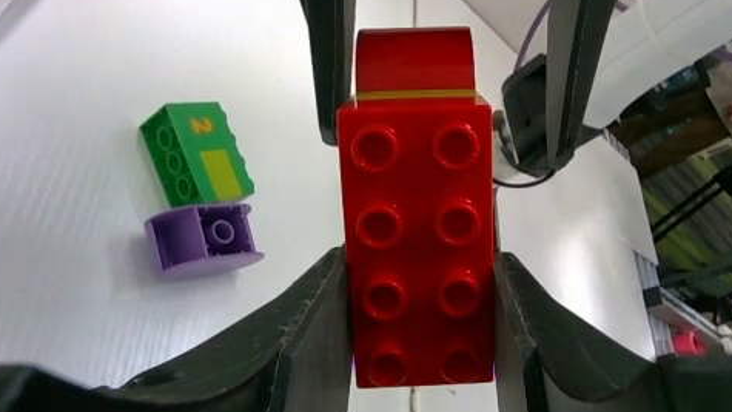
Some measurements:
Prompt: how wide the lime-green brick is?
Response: That'd be about 0.049 m.

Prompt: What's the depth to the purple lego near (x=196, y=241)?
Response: Roughly 0.320 m from the viewpoint.

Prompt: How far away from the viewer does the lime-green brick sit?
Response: Roughly 0.354 m.

